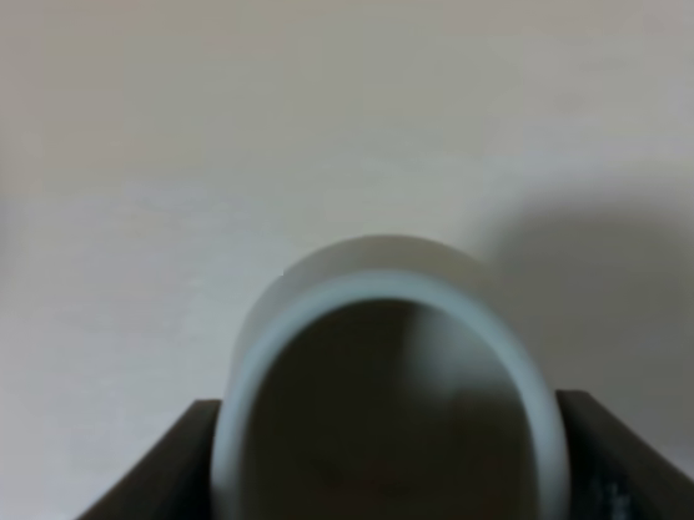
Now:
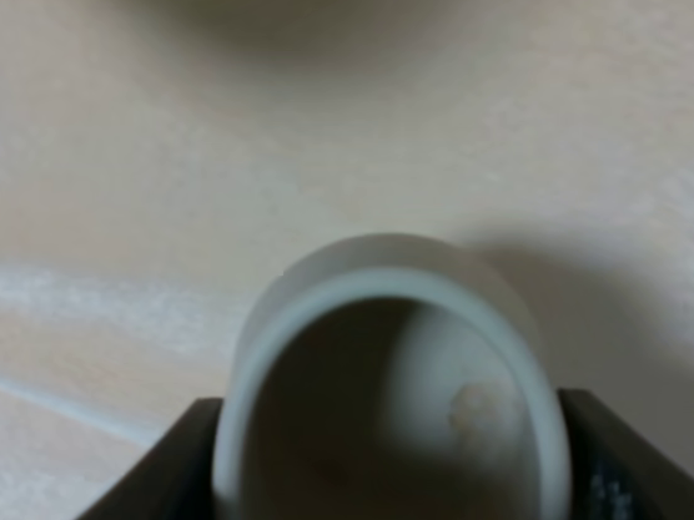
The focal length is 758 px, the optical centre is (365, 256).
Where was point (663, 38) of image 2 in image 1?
[93, 262]
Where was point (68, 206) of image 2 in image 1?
out of view
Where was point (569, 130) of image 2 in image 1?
[56, 334]
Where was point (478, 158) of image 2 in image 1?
[0, 364]
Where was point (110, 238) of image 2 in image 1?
out of view
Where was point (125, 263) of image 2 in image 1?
out of view
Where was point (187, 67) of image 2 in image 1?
out of view
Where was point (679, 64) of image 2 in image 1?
[112, 278]
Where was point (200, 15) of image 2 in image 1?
out of view
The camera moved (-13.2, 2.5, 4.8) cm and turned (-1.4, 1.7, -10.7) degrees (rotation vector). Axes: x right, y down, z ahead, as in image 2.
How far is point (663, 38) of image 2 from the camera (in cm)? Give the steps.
Match in image 1: (93, 262)
Lens distortion: small
Without the rotation = (93, 262) rotated by (1.4, -1.7, 10.7) degrees = (73, 190)
Disparity in x = 73 - 663 = -590 px
Pixels from centre = 73 - 365 = -292 px
Depth = (focal length * move right - pixels from centre * move ahead) / disparity = (758 * (-13.2) - (-292) * 4.8) / (-590) = (-10005.6 - (-1401.6)) / (-590) = -8604 / (-590) = 14.6 cm
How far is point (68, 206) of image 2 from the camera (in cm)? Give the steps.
Match in image 1: out of view, so can't triangulate
Estimated depth ~ 16.9 cm
